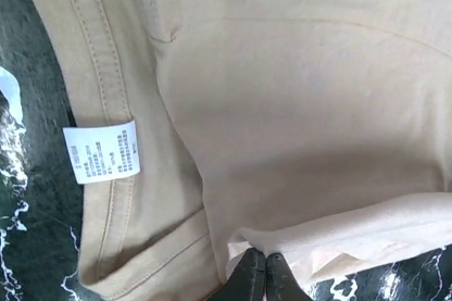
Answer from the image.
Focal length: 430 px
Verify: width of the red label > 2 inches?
Red label not visible.
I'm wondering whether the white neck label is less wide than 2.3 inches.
Yes.
